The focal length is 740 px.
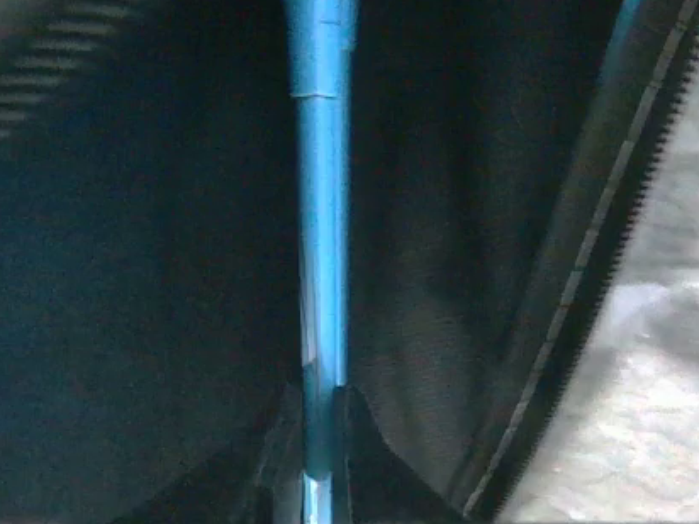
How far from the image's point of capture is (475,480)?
7.95 inches

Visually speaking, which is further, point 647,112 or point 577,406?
point 577,406

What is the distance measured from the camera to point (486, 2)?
17.0 cm

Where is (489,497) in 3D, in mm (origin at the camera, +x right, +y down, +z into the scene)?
(39, 66, 203)

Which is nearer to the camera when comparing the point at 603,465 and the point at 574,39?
the point at 574,39

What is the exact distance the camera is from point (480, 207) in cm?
18.3

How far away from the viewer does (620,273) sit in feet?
0.552

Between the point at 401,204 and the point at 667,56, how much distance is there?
0.071 meters

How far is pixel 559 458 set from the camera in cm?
18.9

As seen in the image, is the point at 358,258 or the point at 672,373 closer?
the point at 672,373

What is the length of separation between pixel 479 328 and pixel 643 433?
47 mm

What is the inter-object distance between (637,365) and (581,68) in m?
0.069

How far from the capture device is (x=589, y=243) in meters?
0.169

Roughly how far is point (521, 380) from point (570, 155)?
0.058 m

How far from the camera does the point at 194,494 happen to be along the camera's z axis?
8.7 centimetres

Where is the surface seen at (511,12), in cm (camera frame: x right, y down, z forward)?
(3.6, -5.5, 16.8)

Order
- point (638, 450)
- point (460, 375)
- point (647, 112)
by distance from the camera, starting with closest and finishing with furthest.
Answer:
point (647, 112)
point (638, 450)
point (460, 375)

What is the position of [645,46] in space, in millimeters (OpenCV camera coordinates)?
(60, -43, 151)

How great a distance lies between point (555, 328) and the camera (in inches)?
7.05

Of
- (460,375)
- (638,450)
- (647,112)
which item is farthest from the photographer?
(460,375)

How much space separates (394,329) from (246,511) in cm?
12.0

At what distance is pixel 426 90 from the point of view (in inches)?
7.22

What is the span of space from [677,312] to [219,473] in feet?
0.374
